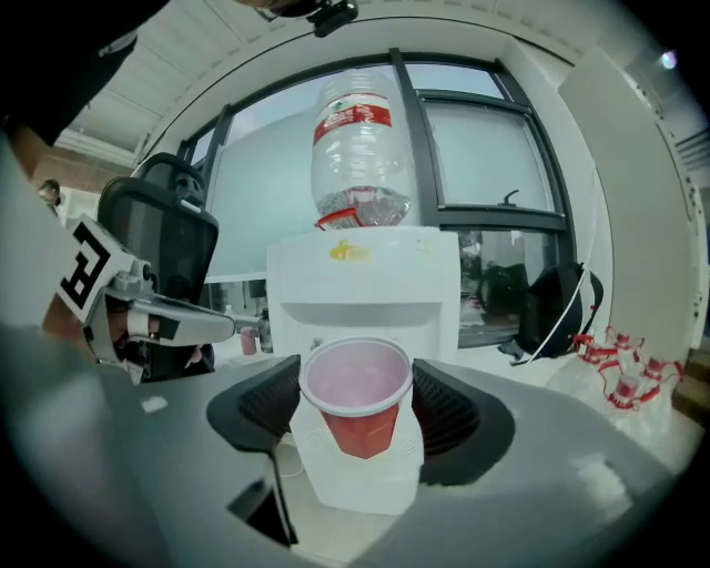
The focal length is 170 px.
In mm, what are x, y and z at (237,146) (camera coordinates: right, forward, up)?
(-984, 1003, 1119)

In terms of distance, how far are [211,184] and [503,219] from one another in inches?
81.31

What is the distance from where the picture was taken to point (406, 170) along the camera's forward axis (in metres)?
0.28

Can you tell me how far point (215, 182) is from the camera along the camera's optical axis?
1067mm

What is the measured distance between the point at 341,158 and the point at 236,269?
1.14 meters

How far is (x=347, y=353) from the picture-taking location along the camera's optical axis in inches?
4.13

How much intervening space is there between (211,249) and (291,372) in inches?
29.98

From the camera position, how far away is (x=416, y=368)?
8.3 centimetres

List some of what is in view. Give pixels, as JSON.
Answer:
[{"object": "white water dispenser", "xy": [365, 284]}, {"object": "cup", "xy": [357, 406]}]

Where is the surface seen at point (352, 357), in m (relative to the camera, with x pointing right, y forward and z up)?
(-0.002, 0.104, -0.050)

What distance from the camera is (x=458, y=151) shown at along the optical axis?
68.1cm

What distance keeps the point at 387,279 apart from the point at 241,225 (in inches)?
48.46

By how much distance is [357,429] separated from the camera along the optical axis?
73mm

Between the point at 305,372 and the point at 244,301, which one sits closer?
the point at 305,372

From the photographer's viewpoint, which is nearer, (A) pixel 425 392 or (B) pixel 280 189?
(A) pixel 425 392

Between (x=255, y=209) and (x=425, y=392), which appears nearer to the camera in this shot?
(x=425, y=392)

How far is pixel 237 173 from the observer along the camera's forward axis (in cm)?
100.7

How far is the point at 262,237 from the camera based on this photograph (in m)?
0.98
